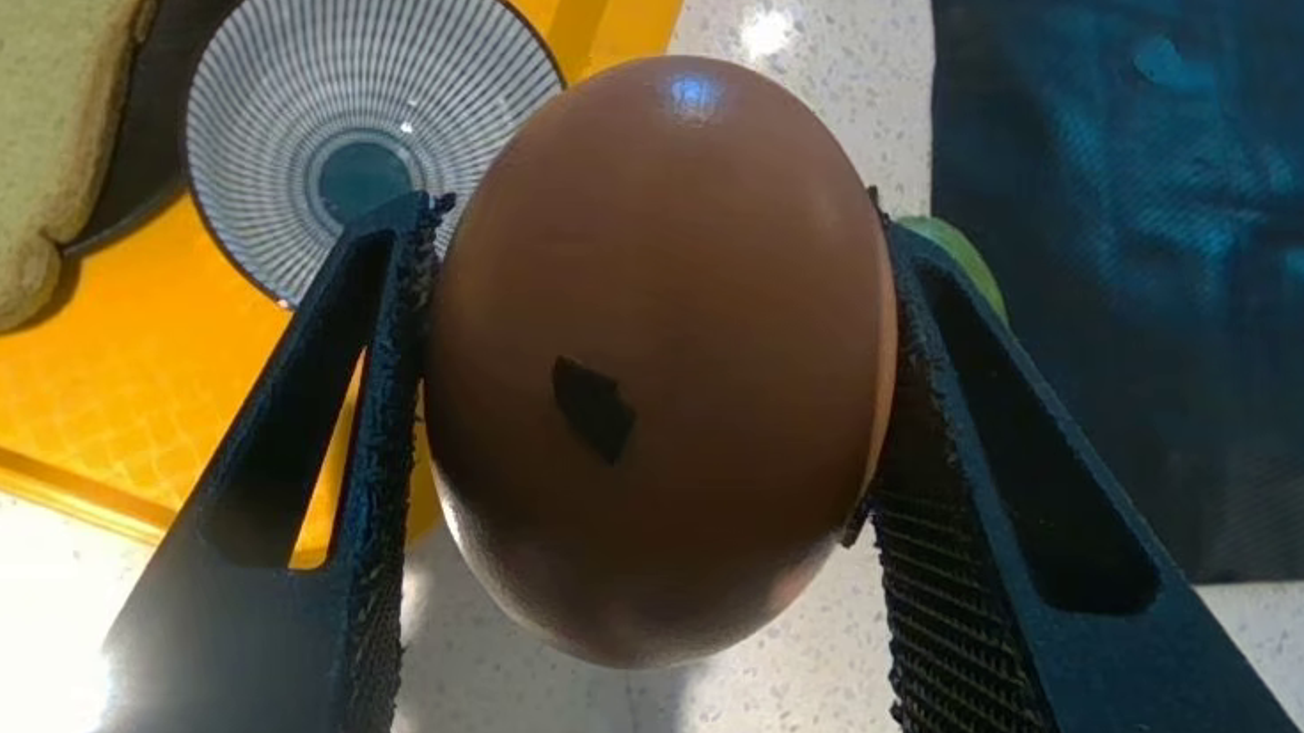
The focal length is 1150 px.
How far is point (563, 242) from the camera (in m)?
0.093
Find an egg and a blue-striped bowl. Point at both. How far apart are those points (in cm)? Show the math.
Egg: pixel (604, 229), depth: about 9.3 cm
Blue-striped bowl: pixel (375, 70), depth: about 37.3 cm
Gap across the image: about 8.9 cm
Depth gap = 37.3 - 9.3 = 28.0 cm
Total distance = sqrt(gap across the image^2 + depth gap^2) = sqrt(8.9^2 + 28.0^2) = 29.4 cm
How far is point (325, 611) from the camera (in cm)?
7.4
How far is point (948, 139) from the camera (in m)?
0.450
